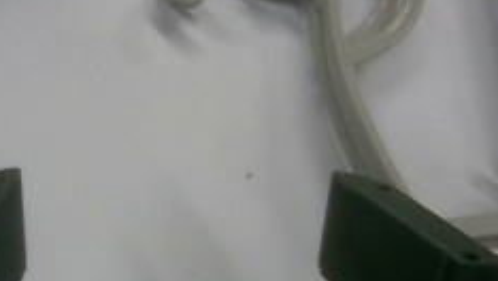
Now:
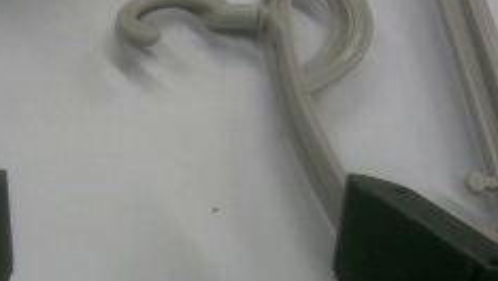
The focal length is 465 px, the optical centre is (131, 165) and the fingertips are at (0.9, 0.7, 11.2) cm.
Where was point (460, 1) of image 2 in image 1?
out of view
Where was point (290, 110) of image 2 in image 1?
[331, 81]
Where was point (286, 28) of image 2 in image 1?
out of view
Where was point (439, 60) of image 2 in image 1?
[491, 34]
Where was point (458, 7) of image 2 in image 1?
out of view
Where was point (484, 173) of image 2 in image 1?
out of view
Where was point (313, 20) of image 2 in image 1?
out of view
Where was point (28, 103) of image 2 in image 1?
[67, 62]
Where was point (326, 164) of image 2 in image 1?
[366, 140]
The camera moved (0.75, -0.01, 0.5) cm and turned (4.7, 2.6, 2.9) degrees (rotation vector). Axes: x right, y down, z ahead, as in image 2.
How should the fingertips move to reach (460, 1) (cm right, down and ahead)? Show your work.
Same point in image 1: out of view, so can't triangulate
Depth by eye ~ 25.9 cm
Right of the camera ~ 18.6 cm
Down from the camera ~ -9.3 cm
From the fingertips = (right, down, depth) - fingertips = (18.6, -9.3, 25.9) - (0.9, 0.7, 11.2) = (17.7, -10.0, 14.7) cm
If I closed now, would that point be between the fingertips? no
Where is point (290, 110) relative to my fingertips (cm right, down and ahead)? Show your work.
Same point in image 1: (331, 81)
Lens distortion: small
With the camera's turn undone = (331, 81) rotated by (-4.7, -2.6, -2.9) degrees = (301, 112)
Parallax in x = 301 - 290 = 11 px
Pixels from centre = 301 - 131 = 170 px
Depth = (focal length * move right - pixels from centre * move ahead) / parallax = (465 * 0.75 - 170 * 0.5) / 11 = (348.75 - 85) / 11 = 263.75 / 11 = 24.0 cm
Right of the camera = (x - centre x) * depth / focal length = (290 - 131) * 24.0 / 465 = 8.2 cm
Down from the camera = (y - centre y) * depth / focal length = (110 - 165) * 24.0 / 465 = -2.8 cm
From the fingertips = (right, down, depth) - fingertips = (8.2, -2.8, 24.0) - (0.9, 0.7, 11.2) = (7.3, -3.5, 12.8) cm
If I closed now, would that point be between the fingertips? no
